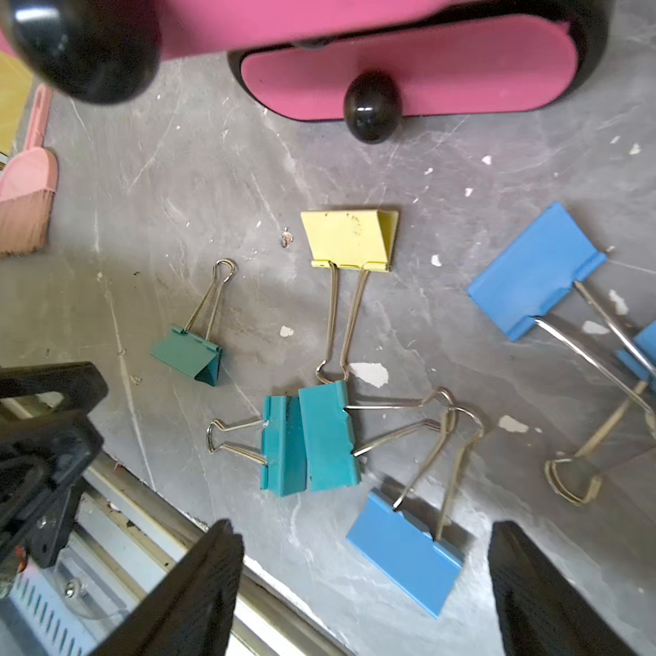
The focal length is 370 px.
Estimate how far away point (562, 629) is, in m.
0.06
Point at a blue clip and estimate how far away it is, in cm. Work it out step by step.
Location: (552, 258)
Endpoints: (510, 245), (561, 299)
Size in the image = sqrt((561 - 510)^2 + (299 - 245)^2) = 74 px
Actual size ≈ 3.2 cm
Depth = focal length * actual size / size in the image = 370 * 3.2 / 74 = 16.0 cm
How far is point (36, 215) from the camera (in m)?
0.39
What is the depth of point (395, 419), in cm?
19.7
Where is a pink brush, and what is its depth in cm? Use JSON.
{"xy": [17, 228], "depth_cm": 40.3}
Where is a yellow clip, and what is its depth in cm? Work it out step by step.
Location: (349, 235)
Endpoints: (308, 238), (393, 241)
Size in the image = sqrt((393 - 308)^2 + (241 - 238)^2) = 85 px
Actual size ≈ 5.1 cm
Depth = focal length * actual size / size in the image = 370 * 5.1 / 85 = 22.2 cm
